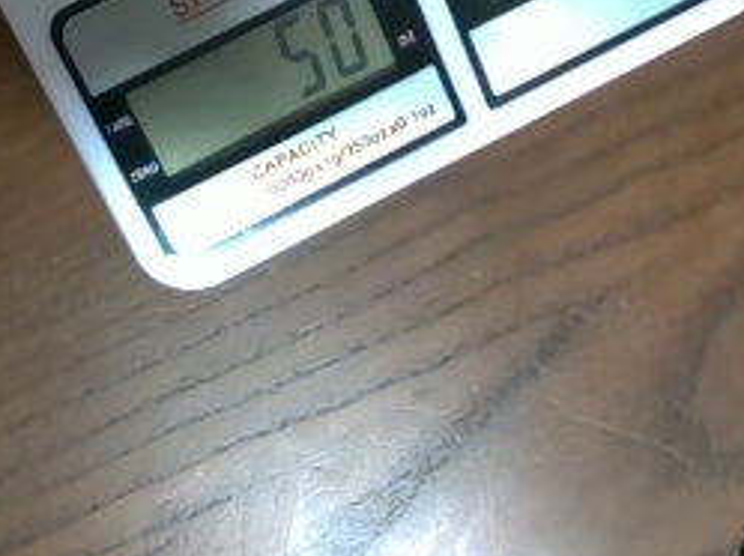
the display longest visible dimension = 0.05 m
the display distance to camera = 0.19 m
